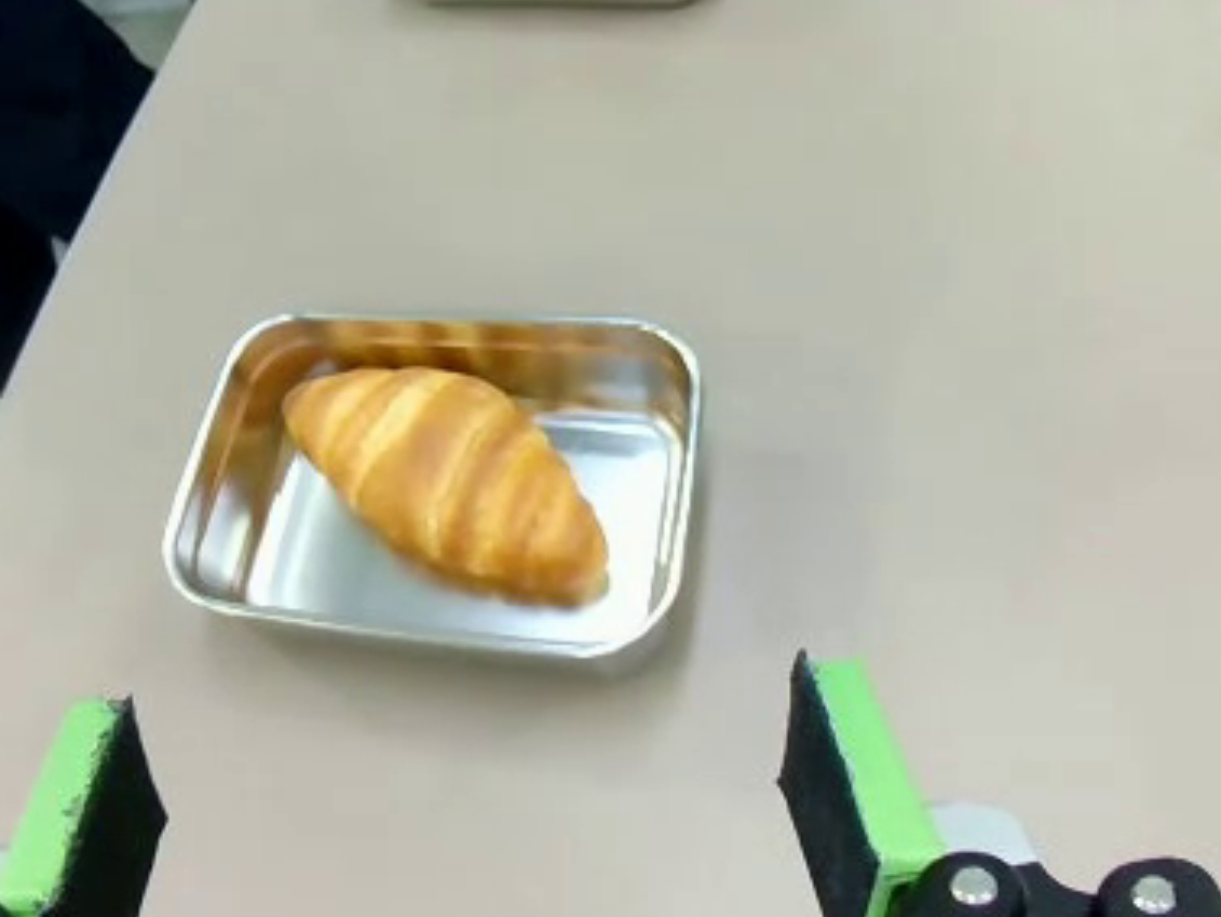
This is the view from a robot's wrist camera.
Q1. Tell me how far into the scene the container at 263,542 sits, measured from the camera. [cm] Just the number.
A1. 46.6

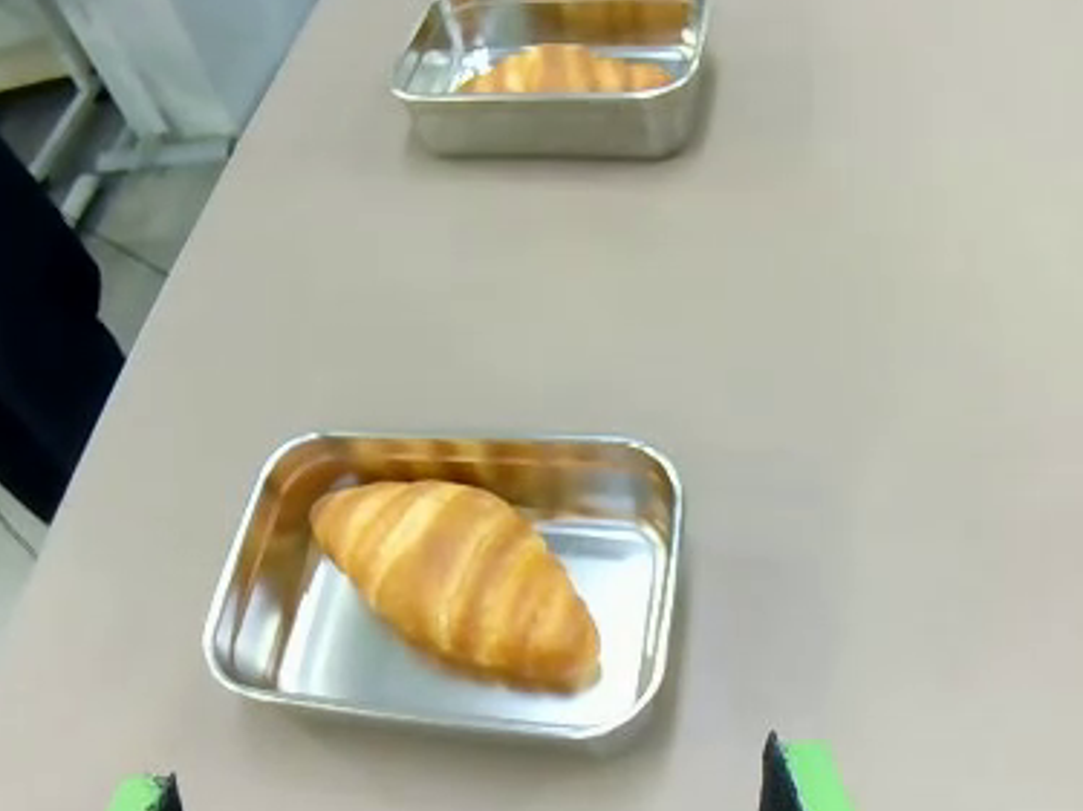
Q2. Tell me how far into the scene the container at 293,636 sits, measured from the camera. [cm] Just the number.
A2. 46.6

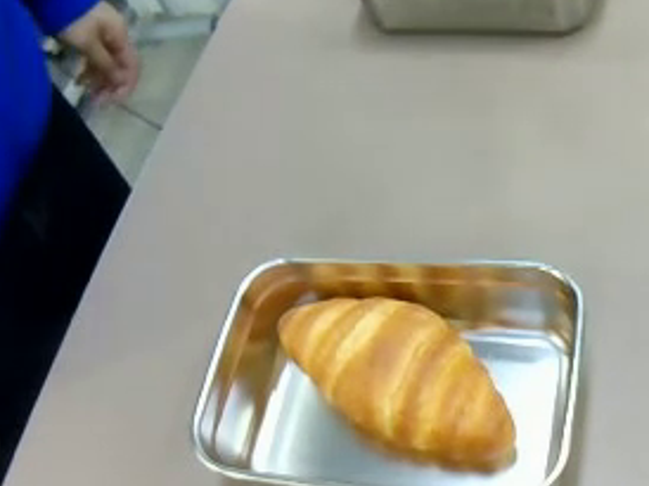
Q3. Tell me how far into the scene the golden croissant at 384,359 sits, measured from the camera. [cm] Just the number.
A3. 42.3

